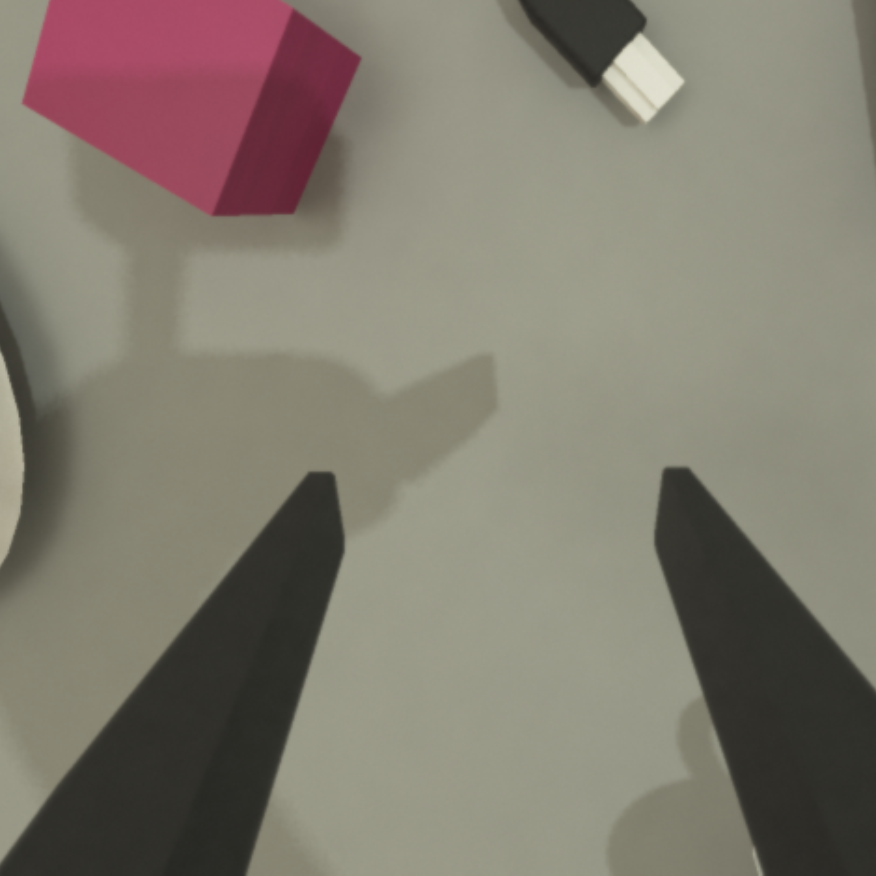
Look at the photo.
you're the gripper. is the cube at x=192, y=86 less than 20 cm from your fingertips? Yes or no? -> yes
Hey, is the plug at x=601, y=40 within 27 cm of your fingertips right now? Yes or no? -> yes
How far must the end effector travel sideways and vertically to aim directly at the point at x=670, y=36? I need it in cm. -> 4.2 cm right; 7.0 cm up
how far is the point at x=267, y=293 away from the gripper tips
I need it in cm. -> approximately 11.4 cm
